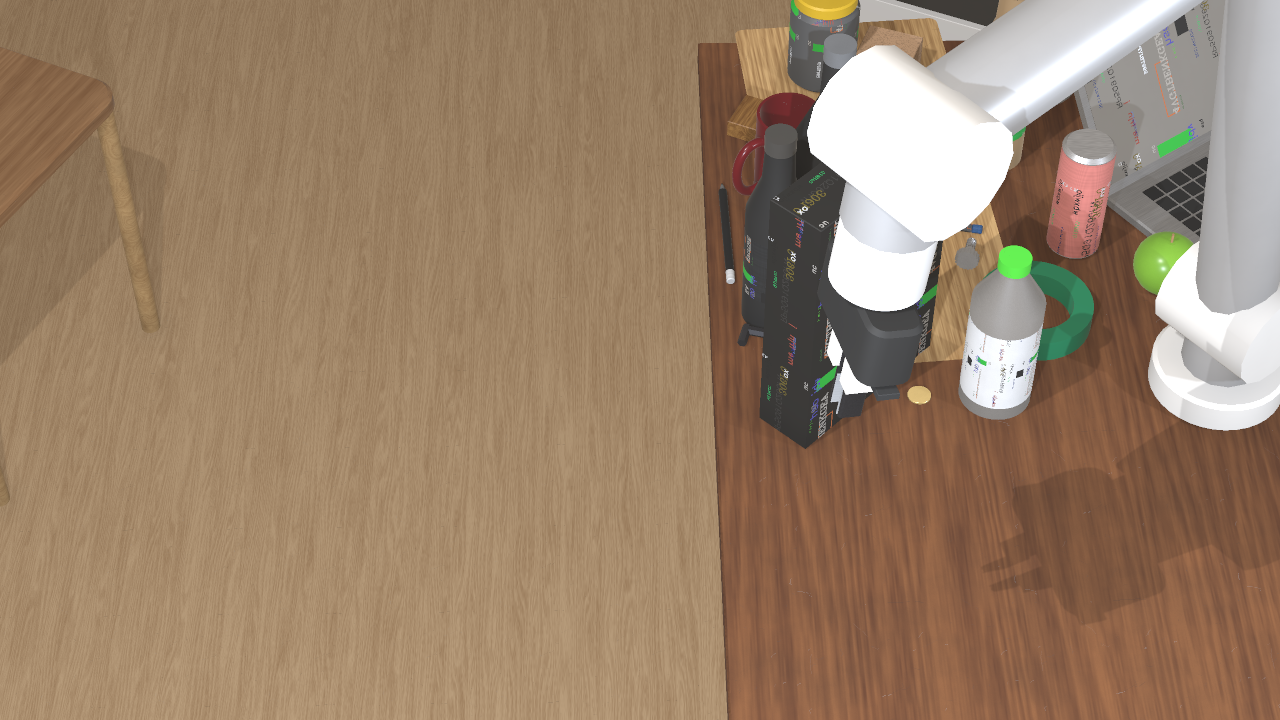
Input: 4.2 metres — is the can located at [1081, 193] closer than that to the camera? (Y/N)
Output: Y
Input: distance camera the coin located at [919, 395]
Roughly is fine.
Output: 2.2 metres
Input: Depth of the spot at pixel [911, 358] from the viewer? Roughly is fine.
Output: 1.7 metres
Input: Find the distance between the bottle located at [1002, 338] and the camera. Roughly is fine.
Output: 2.1 metres
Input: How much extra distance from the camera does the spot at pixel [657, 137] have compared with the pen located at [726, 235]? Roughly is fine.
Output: 1.5 metres
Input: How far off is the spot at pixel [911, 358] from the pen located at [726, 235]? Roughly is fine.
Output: 0.7 metres
